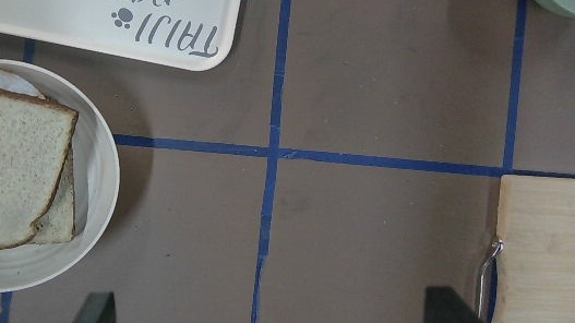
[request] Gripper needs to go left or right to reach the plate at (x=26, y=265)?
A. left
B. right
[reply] A. left
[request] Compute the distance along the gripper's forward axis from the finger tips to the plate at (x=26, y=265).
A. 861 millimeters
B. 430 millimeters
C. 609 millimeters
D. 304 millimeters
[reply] D. 304 millimeters
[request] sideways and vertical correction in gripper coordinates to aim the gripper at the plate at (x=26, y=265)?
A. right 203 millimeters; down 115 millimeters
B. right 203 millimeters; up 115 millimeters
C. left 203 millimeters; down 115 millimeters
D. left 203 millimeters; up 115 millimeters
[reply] C. left 203 millimeters; down 115 millimeters
